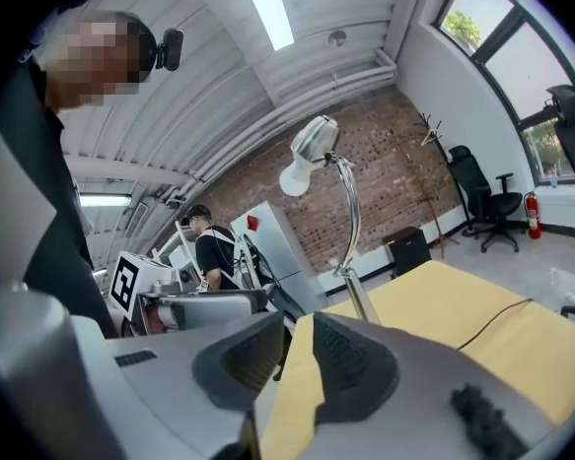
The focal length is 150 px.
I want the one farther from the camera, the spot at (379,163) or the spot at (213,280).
the spot at (379,163)
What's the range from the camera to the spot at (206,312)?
approx. 12cm
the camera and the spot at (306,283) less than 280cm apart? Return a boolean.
true
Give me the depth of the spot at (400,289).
approx. 41cm
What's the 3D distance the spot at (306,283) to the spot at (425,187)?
approx. 213cm
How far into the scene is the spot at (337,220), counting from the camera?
approx. 195cm
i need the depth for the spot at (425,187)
approx. 157cm
